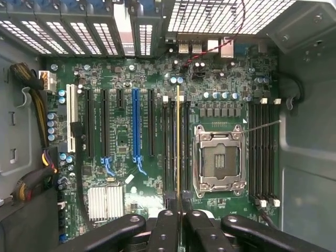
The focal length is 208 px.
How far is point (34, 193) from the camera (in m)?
0.214
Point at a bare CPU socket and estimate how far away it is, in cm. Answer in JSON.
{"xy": [220, 158], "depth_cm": 29.1}
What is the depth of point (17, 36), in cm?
20.2
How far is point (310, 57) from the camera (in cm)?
24.2
